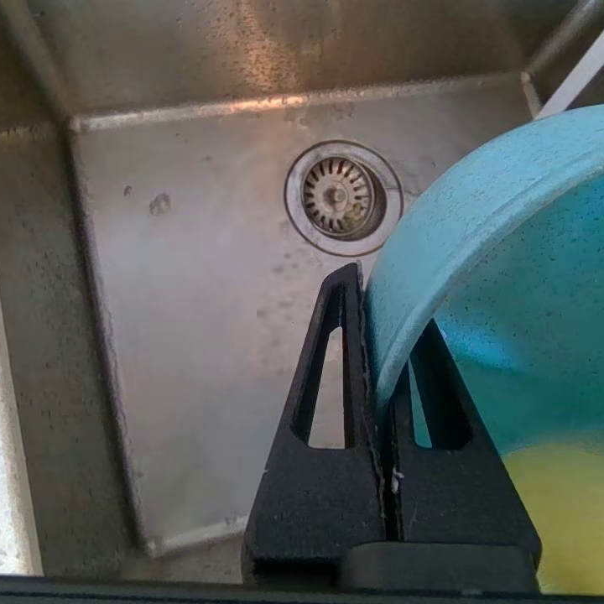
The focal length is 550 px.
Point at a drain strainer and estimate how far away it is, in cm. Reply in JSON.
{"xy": [341, 187], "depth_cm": 50.0}
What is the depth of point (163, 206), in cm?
45.4
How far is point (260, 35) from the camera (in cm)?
38.6
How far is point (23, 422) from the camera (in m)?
0.24
